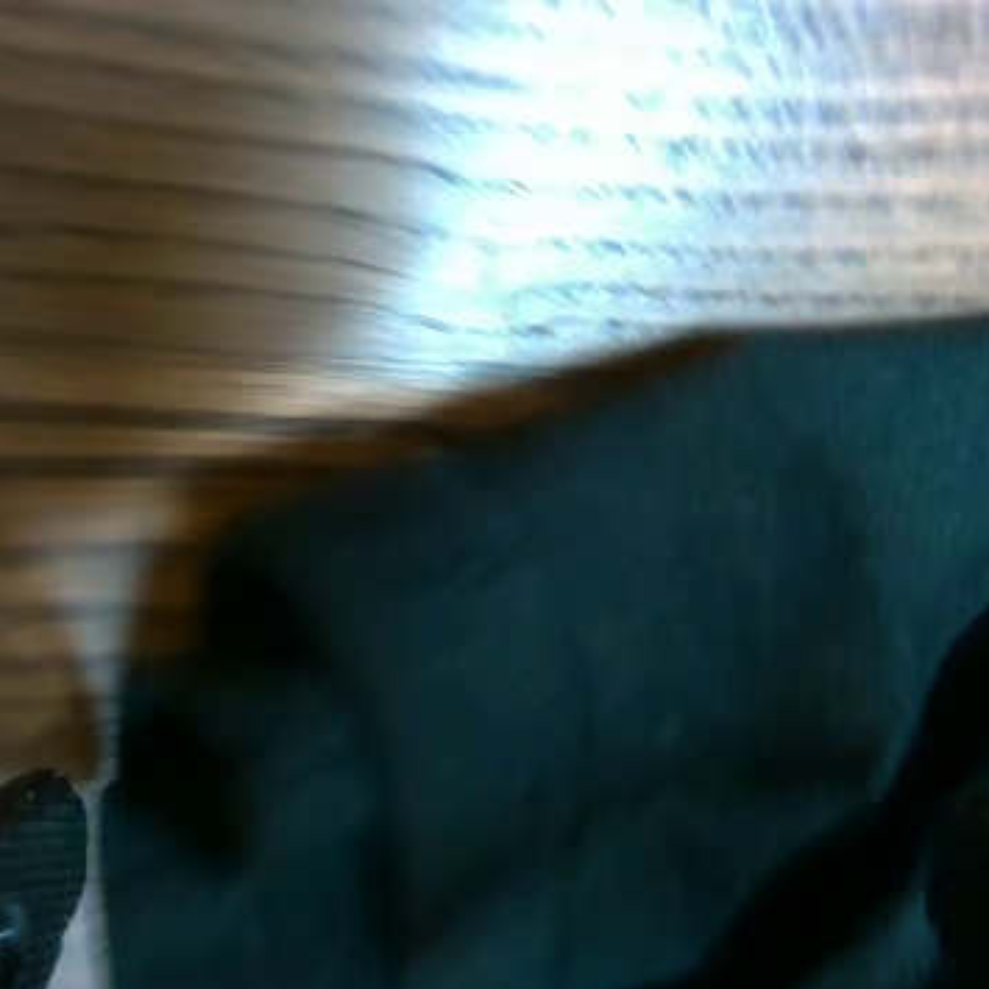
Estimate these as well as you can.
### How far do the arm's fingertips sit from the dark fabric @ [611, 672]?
about 21 millimeters

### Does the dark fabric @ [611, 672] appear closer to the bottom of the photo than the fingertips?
no

